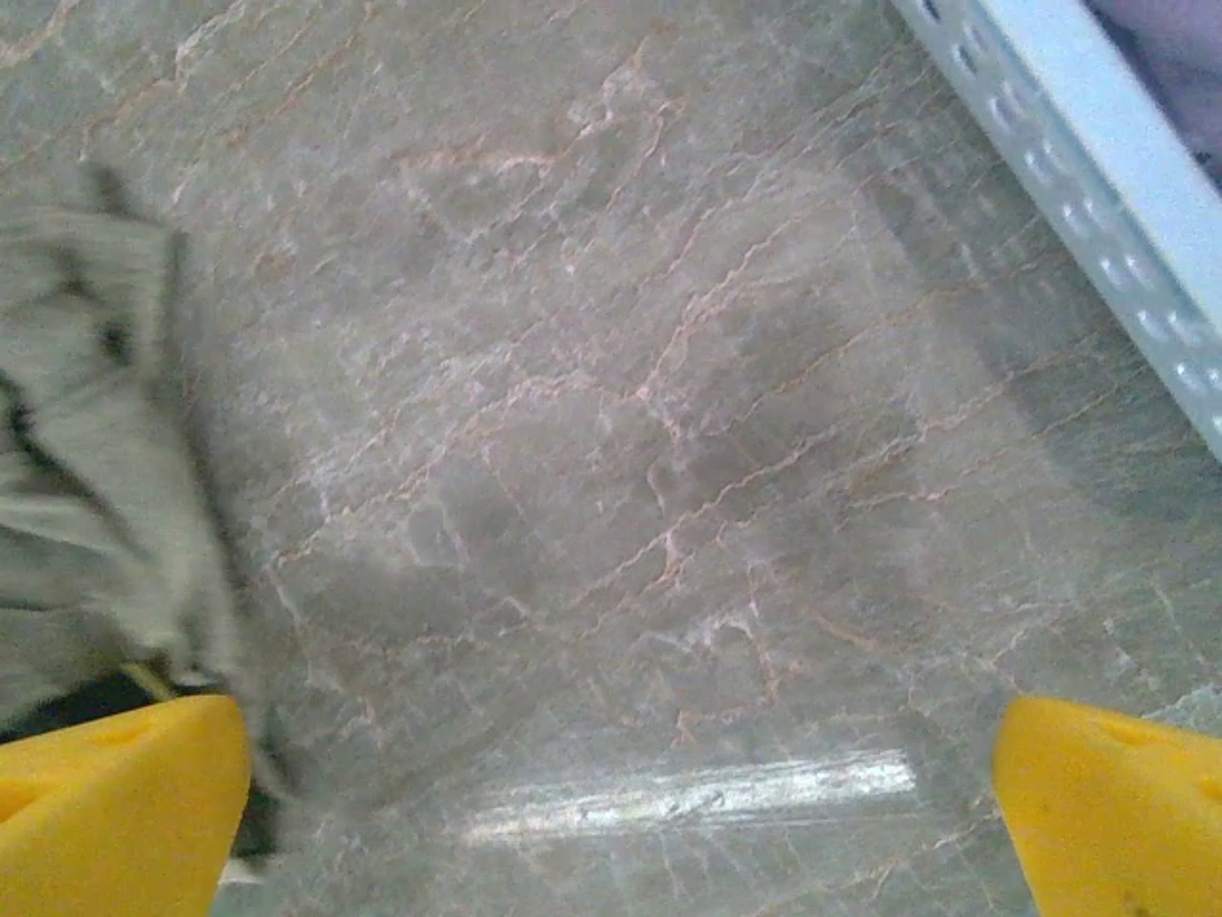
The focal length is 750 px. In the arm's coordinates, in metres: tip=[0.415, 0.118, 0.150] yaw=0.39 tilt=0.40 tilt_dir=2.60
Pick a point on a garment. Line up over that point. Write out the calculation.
Garment: at (86, 440)
Spot straight below the gripper: (729, 515)
Gap right in the image ≈ -0.227 m
Gap up in the image ≈ 0.016 m
Image right, in the arm's axes = (cos(yaw), sin(yaw)) = (cos(0.39), sin(0.39)) = (0.925, 0.380)
Image up, in the arm's axes = (-sin(yaw), cos(yaw)) = (-0.380, 0.925)
Move = gap right × image right + gap up × image up = -0.227 × (0.925, 0.380) + 0.016 × (-0.380, 0.925) = (-0.216, -0.071) m
Target = tip + move = (0.415, 0.118) + (-0.216, -0.071) = (0.199, 0.047) m
Distance to move = √((-0.216)² + (-0.071)²) = 0.227 m
Already lined up (within 0.02 m)? 0.227 ≥ 0.02, so no
